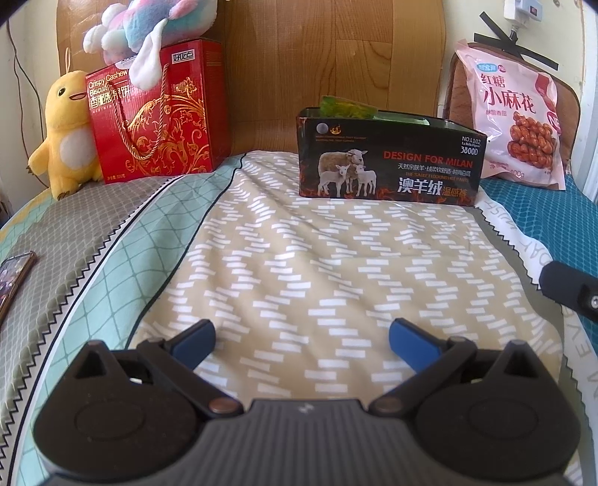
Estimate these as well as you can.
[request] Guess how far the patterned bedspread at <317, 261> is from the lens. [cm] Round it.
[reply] Its depth is about 19 centimetres.
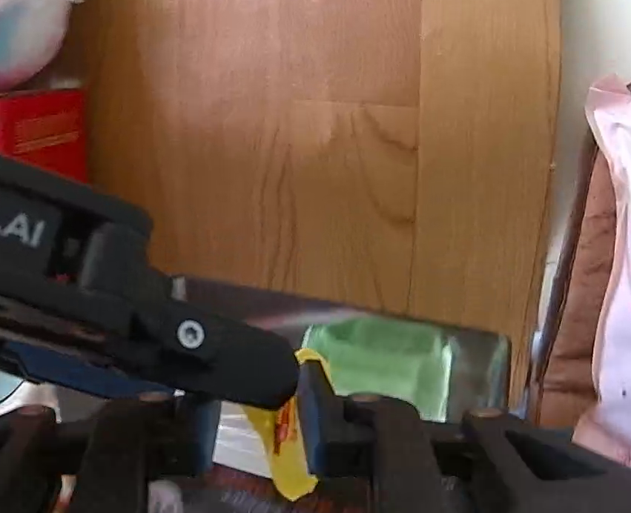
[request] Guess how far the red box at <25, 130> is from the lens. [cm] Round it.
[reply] Its depth is about 35 centimetres.
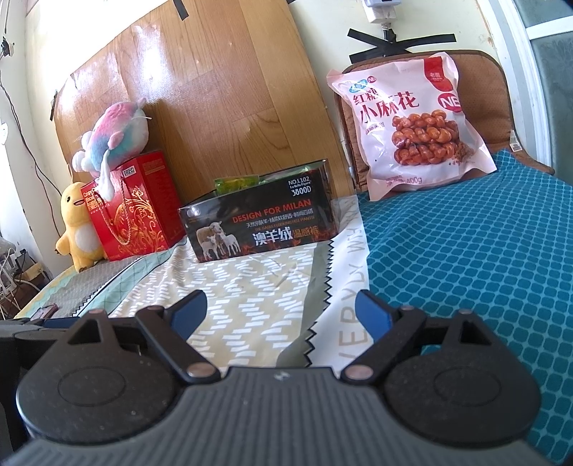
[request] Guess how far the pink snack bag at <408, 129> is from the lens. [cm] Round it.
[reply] Its depth is about 32 centimetres.
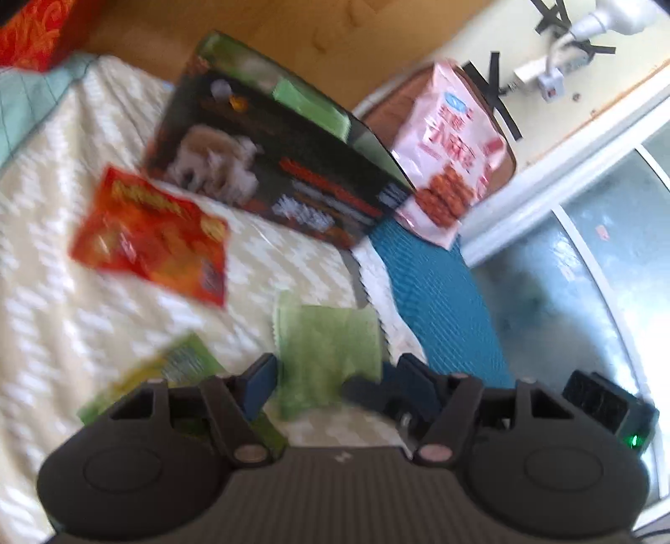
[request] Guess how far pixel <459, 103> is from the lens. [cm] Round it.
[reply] Its depth is about 33 centimetres.
